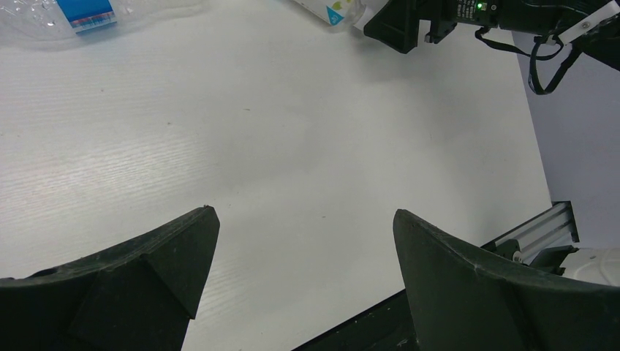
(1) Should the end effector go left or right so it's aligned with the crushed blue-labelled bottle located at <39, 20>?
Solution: Left, that's it.
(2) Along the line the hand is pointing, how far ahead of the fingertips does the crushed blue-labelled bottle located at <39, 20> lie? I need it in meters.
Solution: I'd say 0.228 meters.
